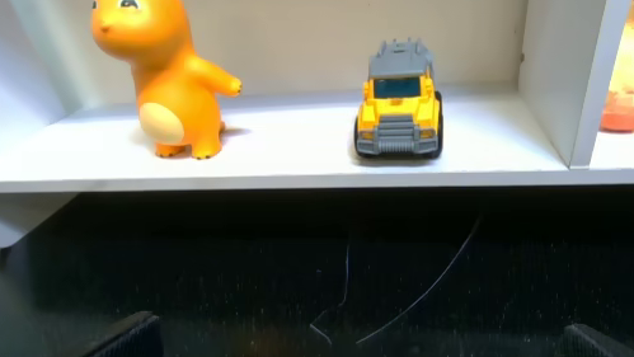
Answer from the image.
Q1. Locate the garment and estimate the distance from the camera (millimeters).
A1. I don't see any garment in this image.

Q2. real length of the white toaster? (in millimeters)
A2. I can't see the white toaster here.

